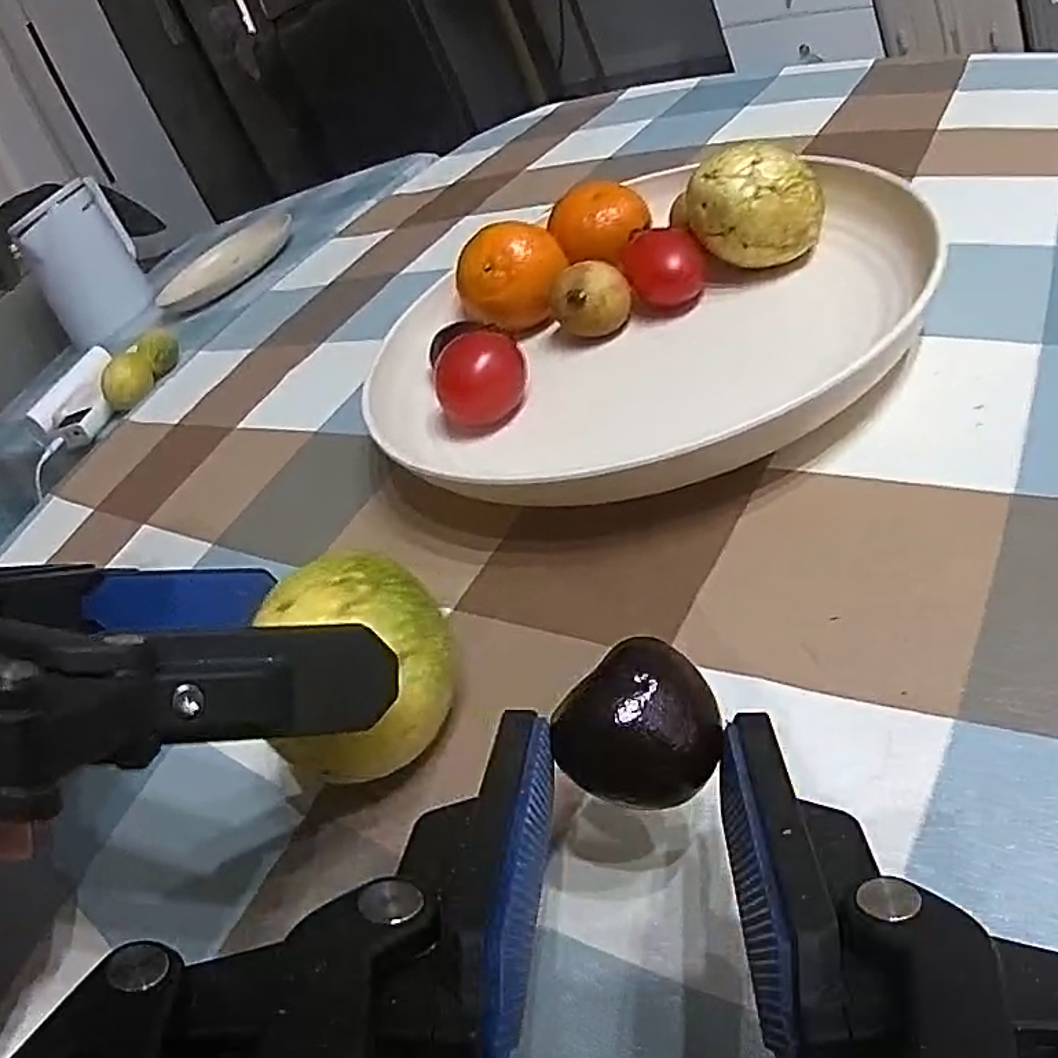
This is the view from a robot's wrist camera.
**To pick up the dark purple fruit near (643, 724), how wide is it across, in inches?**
Best guess: 0.9 inches.

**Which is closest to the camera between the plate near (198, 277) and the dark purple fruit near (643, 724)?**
The dark purple fruit, it seems.

